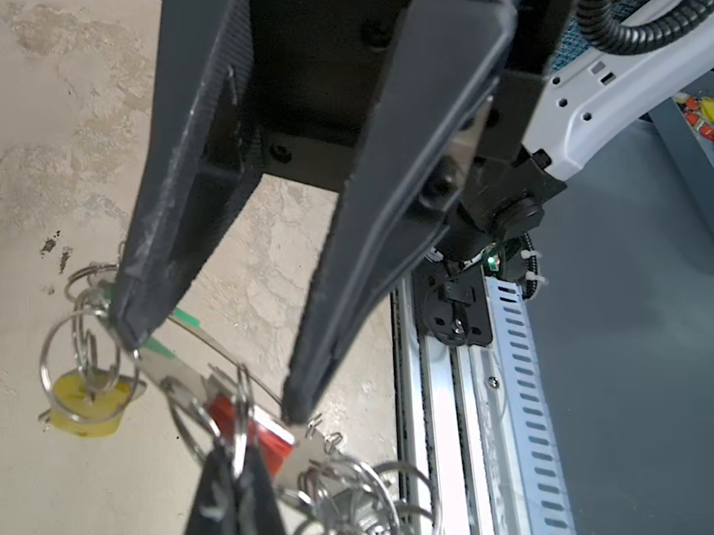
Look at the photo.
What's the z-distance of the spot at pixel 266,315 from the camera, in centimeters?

43.9 centimeters

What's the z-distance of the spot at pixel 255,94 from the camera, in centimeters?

13.6 centimeters

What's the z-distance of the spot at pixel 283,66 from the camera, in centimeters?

13.1 centimeters

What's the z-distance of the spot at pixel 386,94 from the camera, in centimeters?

10.1 centimeters

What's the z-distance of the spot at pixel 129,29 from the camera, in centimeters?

52.5 centimeters

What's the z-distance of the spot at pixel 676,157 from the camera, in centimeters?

78.7 centimeters

